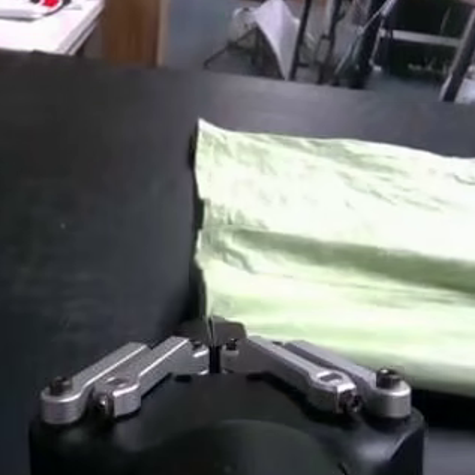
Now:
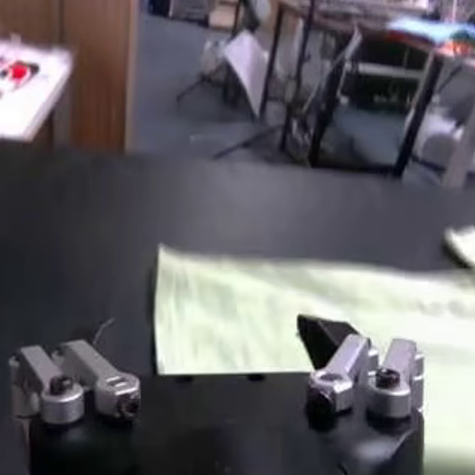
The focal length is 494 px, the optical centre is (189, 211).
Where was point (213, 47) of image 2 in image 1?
[242, 12]
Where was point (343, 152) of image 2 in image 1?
hidden
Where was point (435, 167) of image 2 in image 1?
hidden
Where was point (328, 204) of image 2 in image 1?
[374, 116]
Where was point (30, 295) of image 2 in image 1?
[66, 173]
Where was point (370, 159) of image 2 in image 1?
hidden
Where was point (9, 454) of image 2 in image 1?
[47, 297]
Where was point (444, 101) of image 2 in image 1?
out of view
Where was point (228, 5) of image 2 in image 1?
out of view
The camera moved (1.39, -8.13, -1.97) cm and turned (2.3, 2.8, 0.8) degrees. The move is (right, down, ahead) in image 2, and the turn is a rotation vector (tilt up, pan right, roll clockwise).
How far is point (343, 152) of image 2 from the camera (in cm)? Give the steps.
In image 1: hidden, so can't triangulate
Depth ≈ 298.9 cm
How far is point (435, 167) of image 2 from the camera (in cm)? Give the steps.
In image 1: hidden, so can't triangulate
Depth ≈ 290.4 cm
